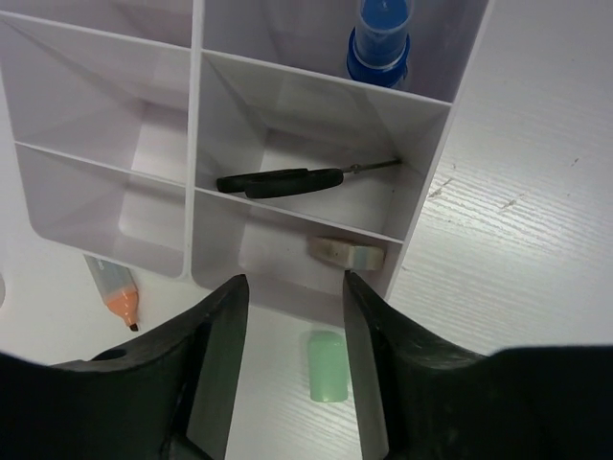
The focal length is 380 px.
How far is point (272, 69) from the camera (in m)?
0.140
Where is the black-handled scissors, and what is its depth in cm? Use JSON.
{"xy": [283, 182], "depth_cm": 16.2}
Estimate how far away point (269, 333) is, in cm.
25.3
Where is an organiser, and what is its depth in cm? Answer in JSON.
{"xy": [205, 79], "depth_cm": 14.7}
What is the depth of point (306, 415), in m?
0.250
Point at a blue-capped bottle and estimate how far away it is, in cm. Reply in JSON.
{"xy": [379, 40], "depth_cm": 12.4}
